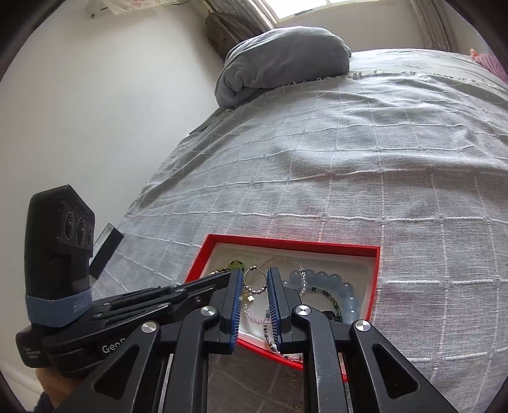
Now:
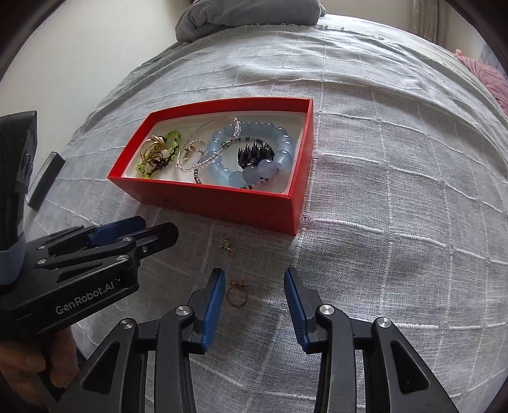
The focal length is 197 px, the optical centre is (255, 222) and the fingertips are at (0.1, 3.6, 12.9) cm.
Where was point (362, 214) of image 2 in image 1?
[415, 347]
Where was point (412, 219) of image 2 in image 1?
[461, 338]
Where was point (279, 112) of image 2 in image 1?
[345, 257]
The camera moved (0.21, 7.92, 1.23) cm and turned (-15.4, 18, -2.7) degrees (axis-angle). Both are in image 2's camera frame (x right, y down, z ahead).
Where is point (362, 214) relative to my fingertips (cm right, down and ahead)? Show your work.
Match in image 1: (415, 347)
Lens distortion: too large to triangulate
Depth by eye ≈ 14.0 cm
Right of the camera ≈ 8.5 cm
Down from the camera ≈ -0.7 cm
From the fingertips = (right, down, depth) − fingertips = (8.5, -0.7, 14.0) − (0.1, 3.6, 12.9) = (8.4, -4.3, 1.1) cm
Between the fingers? no
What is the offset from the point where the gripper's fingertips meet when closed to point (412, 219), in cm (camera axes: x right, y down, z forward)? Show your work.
Match in image 1: (461, 338)
Lens distortion: too large to triangulate
Depth by eye ≈ 12.7 cm
Right of the camera ≈ 13.4 cm
Down from the camera ≈ -0.3 cm
From the fingertips = (right, down, depth) − fingertips = (13.4, -0.3, 12.7) − (0.1, 3.6, 12.9) = (13.3, -3.9, -0.2) cm
Between the fingers? no
